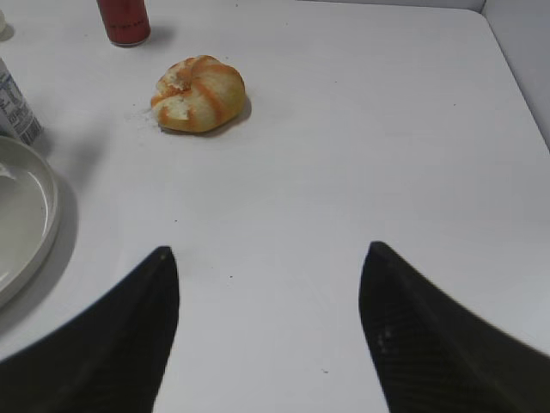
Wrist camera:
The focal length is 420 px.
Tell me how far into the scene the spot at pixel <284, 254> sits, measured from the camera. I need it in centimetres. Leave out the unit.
36.7

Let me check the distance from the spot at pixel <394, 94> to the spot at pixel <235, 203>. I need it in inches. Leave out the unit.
9.2

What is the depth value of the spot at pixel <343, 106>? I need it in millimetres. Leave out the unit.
484

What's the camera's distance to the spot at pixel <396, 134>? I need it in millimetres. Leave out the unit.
452

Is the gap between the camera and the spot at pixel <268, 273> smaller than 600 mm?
yep

